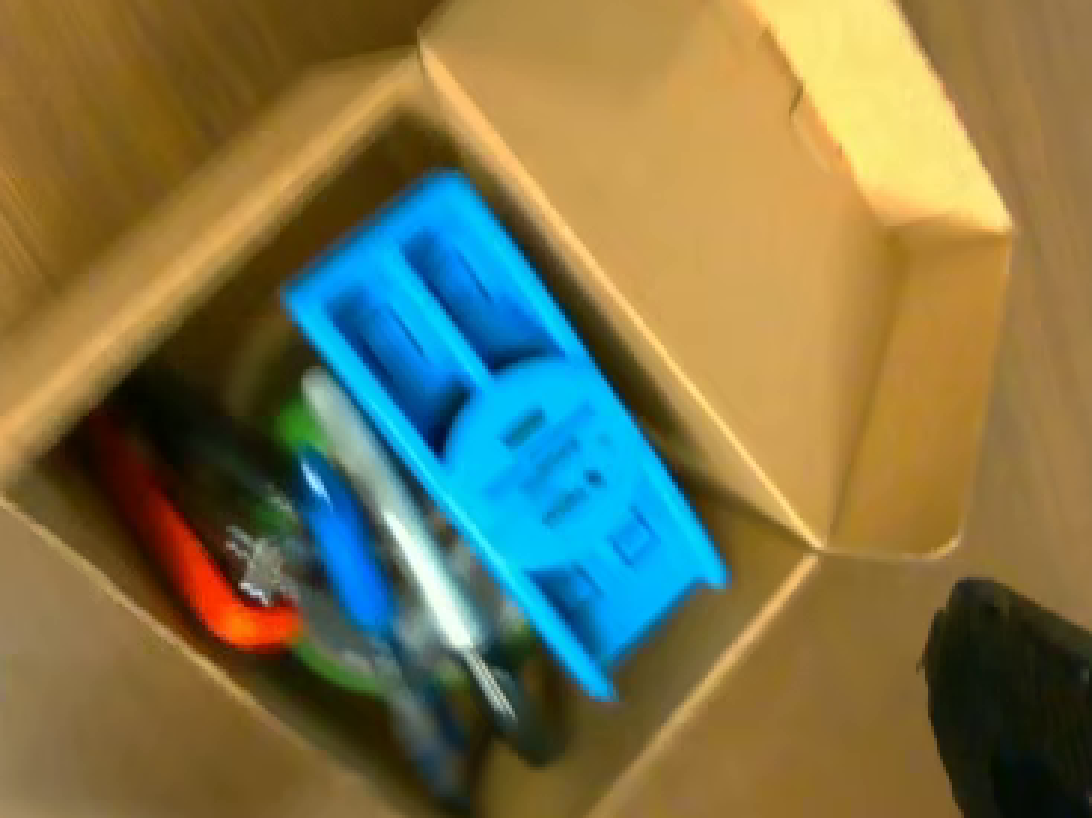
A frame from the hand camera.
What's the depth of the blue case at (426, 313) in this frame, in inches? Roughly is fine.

approx. 9 in

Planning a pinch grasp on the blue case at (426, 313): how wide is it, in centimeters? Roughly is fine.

approx. 5 cm

